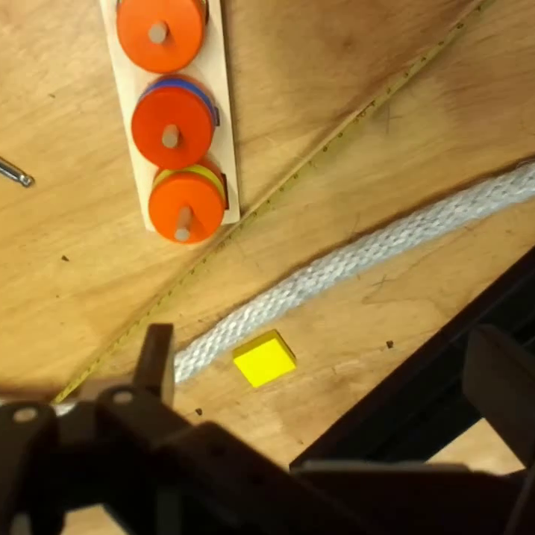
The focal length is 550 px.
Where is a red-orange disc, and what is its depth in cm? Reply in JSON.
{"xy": [159, 23], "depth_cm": 22.4}
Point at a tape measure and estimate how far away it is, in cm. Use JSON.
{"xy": [348, 129], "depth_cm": 28.1}
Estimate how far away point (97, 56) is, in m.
0.276
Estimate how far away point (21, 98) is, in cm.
28.7
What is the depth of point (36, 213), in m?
0.318
